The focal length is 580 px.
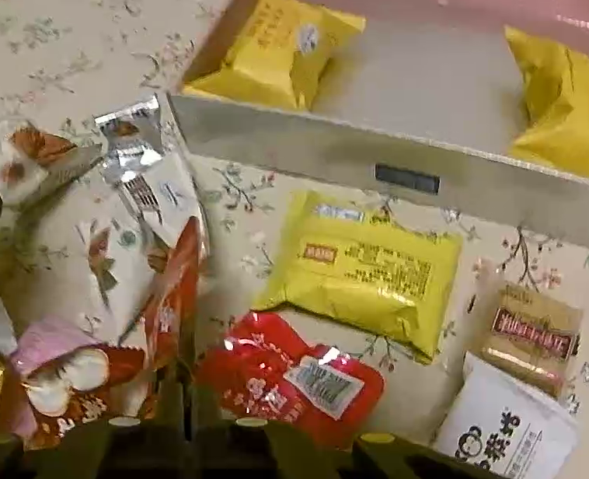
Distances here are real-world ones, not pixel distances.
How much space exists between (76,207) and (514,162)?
0.227m

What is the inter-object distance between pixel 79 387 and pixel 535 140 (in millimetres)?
225

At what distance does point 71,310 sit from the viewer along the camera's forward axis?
0.886 ft

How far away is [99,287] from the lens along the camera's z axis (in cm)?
24.9

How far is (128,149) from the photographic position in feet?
0.996

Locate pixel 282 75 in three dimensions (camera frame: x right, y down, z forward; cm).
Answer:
(-0.4, -8.3, 28.7)

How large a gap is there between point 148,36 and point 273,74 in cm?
14.3

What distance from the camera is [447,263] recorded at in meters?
0.243

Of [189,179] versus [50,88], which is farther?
[50,88]

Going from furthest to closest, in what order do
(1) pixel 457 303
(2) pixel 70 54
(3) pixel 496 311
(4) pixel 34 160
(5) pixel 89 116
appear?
1. (2) pixel 70 54
2. (5) pixel 89 116
3. (4) pixel 34 160
4. (1) pixel 457 303
5. (3) pixel 496 311

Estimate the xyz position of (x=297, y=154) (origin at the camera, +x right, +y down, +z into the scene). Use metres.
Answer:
(0.002, -0.043, 0.291)

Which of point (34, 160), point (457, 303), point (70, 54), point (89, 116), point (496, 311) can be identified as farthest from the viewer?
point (70, 54)

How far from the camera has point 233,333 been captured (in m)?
0.243

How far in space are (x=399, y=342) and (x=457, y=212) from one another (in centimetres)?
7.6

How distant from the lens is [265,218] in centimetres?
29.2

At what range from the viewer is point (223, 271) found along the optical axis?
0.907ft

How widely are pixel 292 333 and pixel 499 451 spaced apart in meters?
0.100

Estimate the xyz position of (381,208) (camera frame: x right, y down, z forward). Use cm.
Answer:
(4.4, -1.6, 28.7)

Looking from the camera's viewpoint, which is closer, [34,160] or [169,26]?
[34,160]

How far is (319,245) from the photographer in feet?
0.813

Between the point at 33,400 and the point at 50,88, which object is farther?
the point at 50,88

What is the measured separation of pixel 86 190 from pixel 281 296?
0.138 m

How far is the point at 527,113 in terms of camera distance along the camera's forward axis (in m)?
0.316
